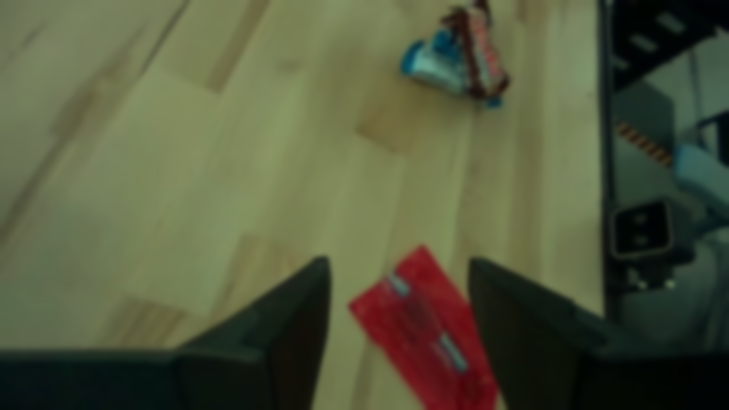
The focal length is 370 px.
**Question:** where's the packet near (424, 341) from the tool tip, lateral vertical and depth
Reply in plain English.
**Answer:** 0.023 m to the right, 0.094 m down and 0.083 m forward to get there.

